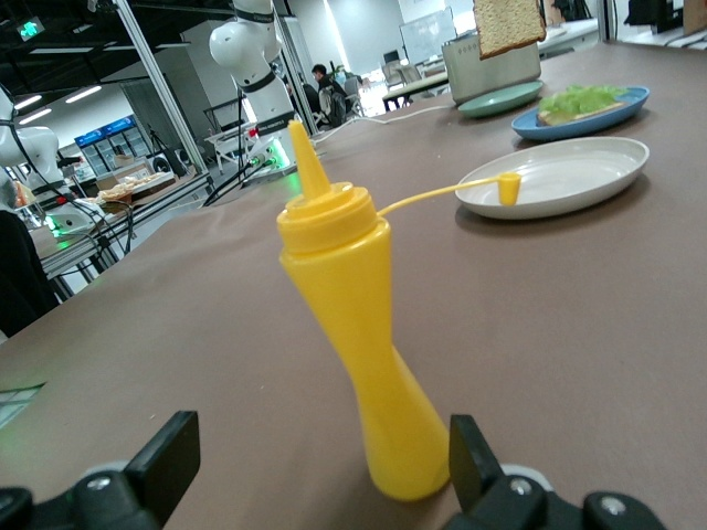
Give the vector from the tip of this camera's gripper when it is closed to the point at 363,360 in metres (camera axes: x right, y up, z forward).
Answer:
(0.014, 0.020, 0.020)

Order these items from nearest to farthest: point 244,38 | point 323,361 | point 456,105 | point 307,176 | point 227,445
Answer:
point 307,176 < point 227,445 < point 323,361 < point 244,38 < point 456,105

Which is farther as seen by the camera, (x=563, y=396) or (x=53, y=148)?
(x=53, y=148)

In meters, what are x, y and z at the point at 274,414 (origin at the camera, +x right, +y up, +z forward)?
(-0.057, -0.103, 0.298)

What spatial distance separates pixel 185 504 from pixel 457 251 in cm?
31.0

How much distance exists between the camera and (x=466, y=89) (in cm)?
116.9

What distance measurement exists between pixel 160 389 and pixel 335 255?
0.992ft

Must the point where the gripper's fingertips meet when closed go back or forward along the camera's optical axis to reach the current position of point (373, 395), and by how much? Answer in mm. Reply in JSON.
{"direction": "forward", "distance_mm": 30}

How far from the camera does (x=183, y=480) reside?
5.41 inches

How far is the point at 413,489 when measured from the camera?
20.4 cm

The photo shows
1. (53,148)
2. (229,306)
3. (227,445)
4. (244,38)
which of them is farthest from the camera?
(53,148)

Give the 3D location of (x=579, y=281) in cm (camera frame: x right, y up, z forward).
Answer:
(16.7, -1.0, 31.8)

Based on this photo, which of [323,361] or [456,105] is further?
[456,105]

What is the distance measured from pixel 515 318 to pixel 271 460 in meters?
0.189

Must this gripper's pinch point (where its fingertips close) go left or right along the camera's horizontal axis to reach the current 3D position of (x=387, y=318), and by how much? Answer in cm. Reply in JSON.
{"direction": "right", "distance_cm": 2.4}

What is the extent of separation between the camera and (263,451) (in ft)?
0.886

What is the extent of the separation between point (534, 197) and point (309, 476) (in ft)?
1.190

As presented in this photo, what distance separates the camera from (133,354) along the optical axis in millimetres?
461

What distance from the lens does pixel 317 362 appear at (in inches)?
13.25

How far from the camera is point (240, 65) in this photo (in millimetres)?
1082

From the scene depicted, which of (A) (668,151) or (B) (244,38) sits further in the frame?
(B) (244,38)

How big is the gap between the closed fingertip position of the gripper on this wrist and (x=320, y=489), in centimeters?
9.1

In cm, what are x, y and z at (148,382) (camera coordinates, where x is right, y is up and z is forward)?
(-19.4, -10.8, 39.8)

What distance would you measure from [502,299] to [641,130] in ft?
1.327

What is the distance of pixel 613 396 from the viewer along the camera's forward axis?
220mm

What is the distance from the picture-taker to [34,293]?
0.986 m

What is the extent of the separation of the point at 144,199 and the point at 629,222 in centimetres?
202.2
